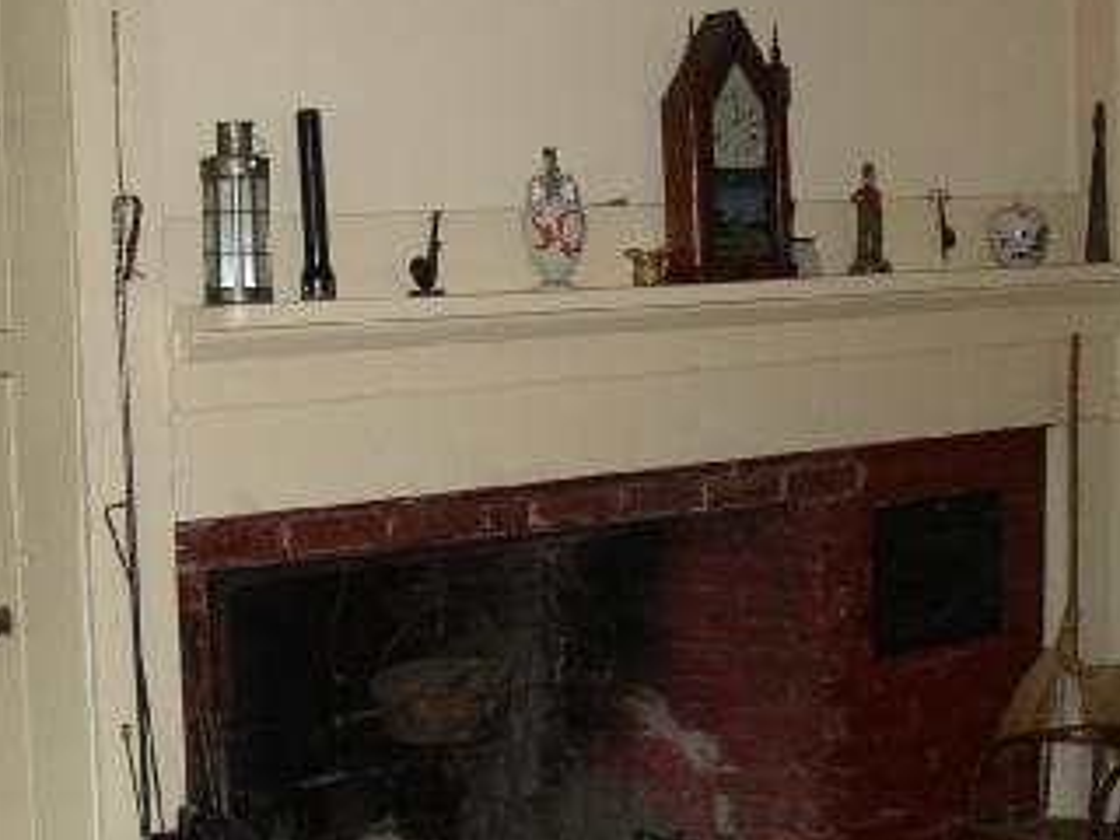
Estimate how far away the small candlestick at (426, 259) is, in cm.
400.4
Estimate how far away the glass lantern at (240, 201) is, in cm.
374.8
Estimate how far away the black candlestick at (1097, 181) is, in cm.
512.5
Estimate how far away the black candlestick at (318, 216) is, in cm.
384.2
